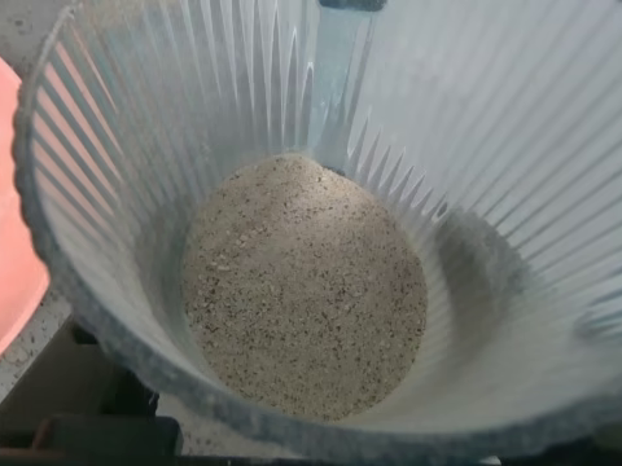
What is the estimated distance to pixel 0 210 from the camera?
165 millimetres

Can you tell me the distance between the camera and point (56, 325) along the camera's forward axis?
19.0 centimetres

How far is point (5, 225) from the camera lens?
16.4 cm

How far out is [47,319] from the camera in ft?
0.619

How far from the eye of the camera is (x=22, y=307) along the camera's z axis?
0.132 metres
